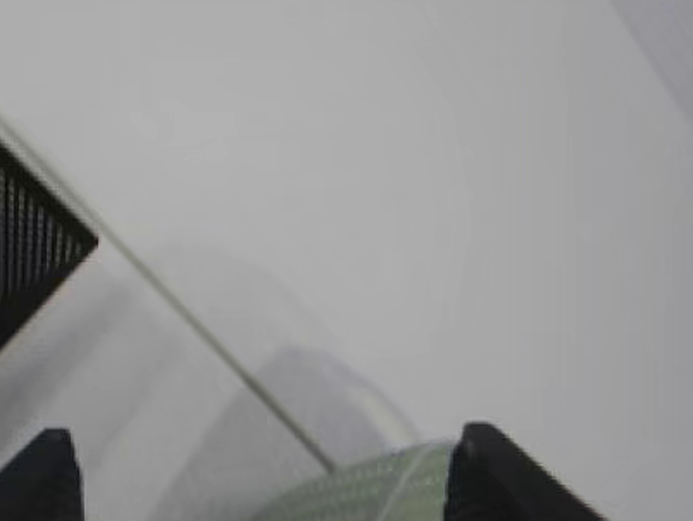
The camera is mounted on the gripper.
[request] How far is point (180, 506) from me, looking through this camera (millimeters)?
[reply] 316 millimeters
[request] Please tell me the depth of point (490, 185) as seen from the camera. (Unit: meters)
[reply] 0.545 meters
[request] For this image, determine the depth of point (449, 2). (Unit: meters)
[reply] 0.581 meters
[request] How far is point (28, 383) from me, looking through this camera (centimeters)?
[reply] 28.8 centimeters
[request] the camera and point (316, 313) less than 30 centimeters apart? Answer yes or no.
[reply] no
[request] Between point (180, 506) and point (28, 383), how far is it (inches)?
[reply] 3.0 inches
